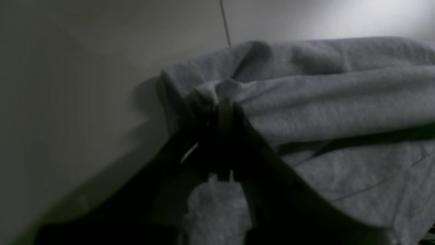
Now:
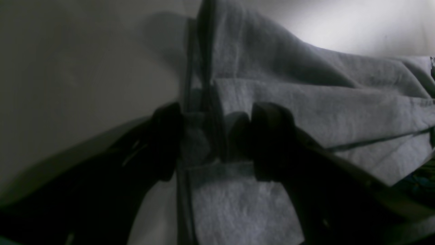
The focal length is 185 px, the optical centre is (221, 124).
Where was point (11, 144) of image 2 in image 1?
out of view
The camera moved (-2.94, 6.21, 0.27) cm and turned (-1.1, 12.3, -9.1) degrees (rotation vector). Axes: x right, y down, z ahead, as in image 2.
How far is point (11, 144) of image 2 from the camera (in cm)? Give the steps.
Same point in image 1: out of view, so can't triangulate
Depth ≈ 8.1 cm
